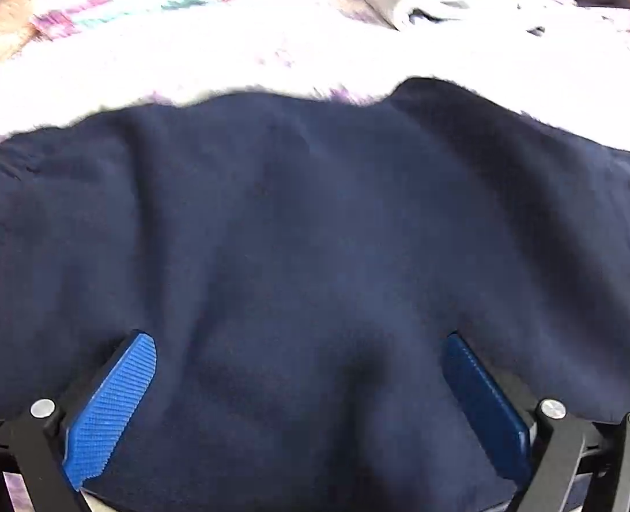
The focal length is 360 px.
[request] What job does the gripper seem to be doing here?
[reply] It seems to be handling a piece of fabric, perhaps to fold or straighten it, though the exact task isn't certain.
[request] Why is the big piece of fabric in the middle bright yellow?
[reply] It isn't yellow; the big piece of fabric is dark navy blue.
[request] So how far away from us is the point at pixel [301, 262] in this picture? Report lengths in cm. Format: JSON
[reply] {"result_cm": 13.9}
[request] quick q: point [181, 213] under 20 cm from the cam? Format: JSON
[reply] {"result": true}
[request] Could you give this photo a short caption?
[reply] A gripper with blue-padded fingers hovers over a dark navy cloth spread on a pale, patterned surface.
[request] Estimate depth: point [36, 119]. Report lengths in cm. Format: JSON
[reply] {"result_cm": 24.8}
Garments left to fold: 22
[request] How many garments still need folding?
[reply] There are 22 garments left to fold.
